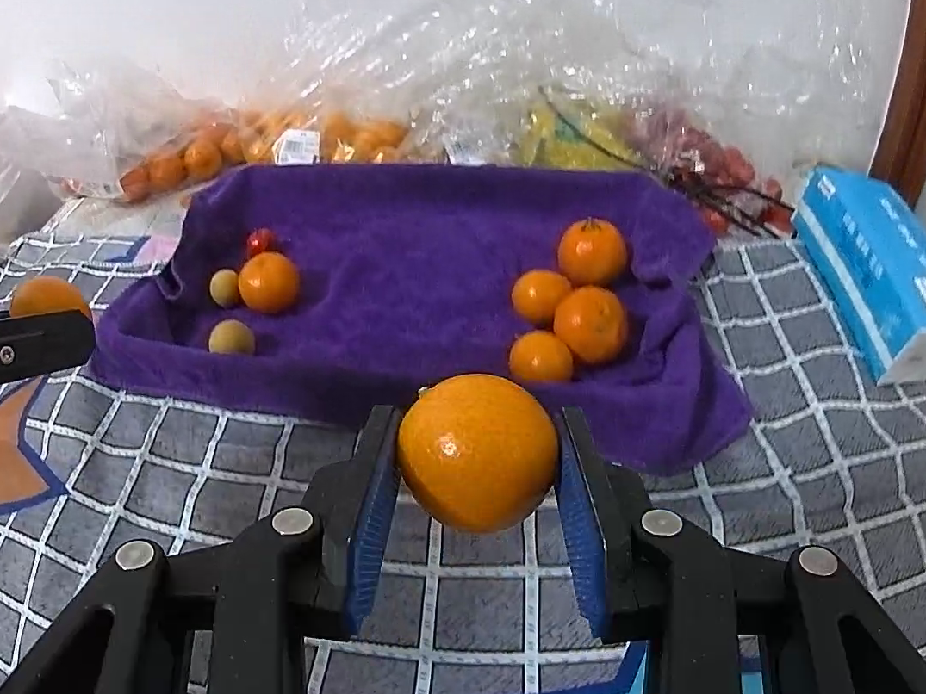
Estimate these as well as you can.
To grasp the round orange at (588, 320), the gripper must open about 4 centimeters.
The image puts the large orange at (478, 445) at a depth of 10 centimeters.
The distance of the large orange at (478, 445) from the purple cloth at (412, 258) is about 28 centimeters.
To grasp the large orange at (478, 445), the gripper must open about 3 centimeters.
